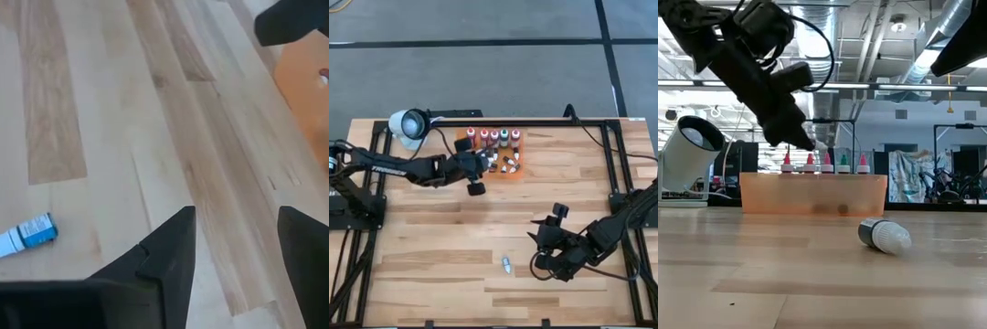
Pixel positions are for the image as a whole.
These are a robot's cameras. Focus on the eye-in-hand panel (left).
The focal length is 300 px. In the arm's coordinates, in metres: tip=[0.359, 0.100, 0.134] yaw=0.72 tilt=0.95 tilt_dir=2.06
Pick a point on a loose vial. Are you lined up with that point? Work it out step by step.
Loose vial: pixel (18, 238)
Spot straight below the gripper: (164, 288)
Error right in the picture ≈ -0.109 m
Error up in the picture ≈ 0.023 m
Picture right, in the arm's axes = (cos(yaw), sin(yaw)) = (cos(0.72), sin(0.72)) = (0.752, 0.659)
Picture up, in the arm's axes = (-sin(yaw), cos(yaw)) = (-0.659, 0.752)
Move = error right × picture right + error up × picture up = -0.109 × (0.752, 0.659) + 0.023 × (-0.659, 0.752) = (-0.097, -0.055) m
Goal = tip + move = (0.359, 0.100) + (-0.097, -0.055) = (0.262, 0.045) m
Distance to move = √((-0.097)² + (-0.055)²) = 0.112 m
Lined up (within 0.02 m)? 0.112 ≥ 0.02, so no
